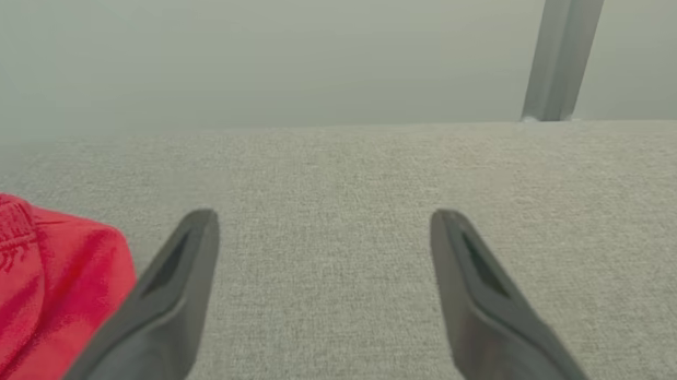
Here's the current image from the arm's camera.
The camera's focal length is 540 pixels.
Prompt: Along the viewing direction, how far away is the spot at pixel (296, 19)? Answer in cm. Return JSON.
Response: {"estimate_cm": 64.2}

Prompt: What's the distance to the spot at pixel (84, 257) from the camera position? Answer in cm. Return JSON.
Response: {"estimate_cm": 23.2}

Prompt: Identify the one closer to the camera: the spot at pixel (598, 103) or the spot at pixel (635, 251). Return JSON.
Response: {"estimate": "spot at pixel (635, 251)"}

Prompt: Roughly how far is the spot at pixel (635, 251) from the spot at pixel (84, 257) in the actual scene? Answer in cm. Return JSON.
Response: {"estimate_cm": 26.3}

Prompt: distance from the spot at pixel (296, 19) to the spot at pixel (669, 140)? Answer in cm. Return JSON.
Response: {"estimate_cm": 41.5}

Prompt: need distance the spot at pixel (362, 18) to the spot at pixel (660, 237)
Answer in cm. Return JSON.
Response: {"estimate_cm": 45.9}

